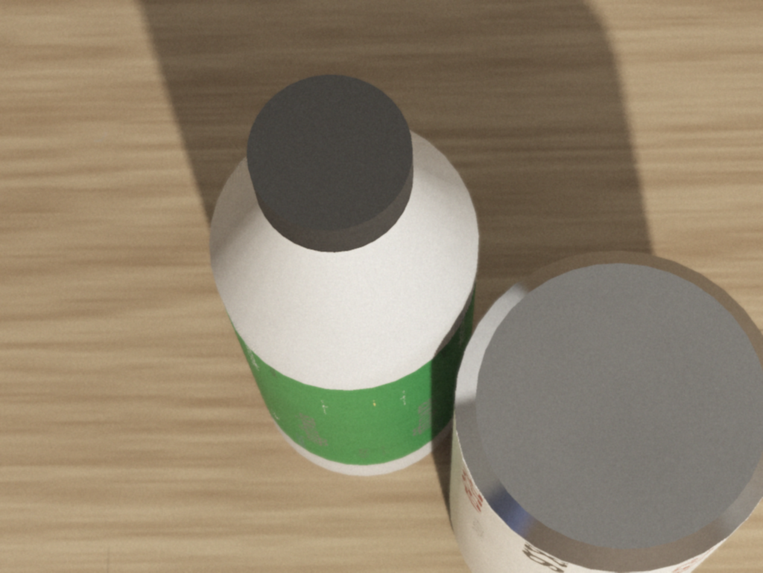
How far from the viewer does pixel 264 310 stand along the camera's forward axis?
0.347 m

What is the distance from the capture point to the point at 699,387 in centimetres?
34.5

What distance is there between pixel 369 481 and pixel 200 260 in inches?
3.08

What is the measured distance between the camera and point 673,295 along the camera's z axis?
1.151 ft

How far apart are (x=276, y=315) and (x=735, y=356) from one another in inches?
3.61

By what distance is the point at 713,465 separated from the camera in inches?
13.41

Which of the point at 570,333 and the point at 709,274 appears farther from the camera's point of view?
the point at 709,274

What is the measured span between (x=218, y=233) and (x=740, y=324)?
10.7 centimetres

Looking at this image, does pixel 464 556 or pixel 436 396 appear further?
pixel 464 556

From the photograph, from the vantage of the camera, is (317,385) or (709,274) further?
(709,274)

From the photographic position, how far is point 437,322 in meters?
0.354

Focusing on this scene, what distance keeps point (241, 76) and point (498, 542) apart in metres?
0.185

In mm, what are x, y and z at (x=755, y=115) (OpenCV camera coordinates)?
(106, -48, 492)

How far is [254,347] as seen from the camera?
1.199 ft

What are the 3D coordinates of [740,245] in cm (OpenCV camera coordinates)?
(9.9, -1.1, 48.1)

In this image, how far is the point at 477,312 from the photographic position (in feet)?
1.567

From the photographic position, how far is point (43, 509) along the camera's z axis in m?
0.465
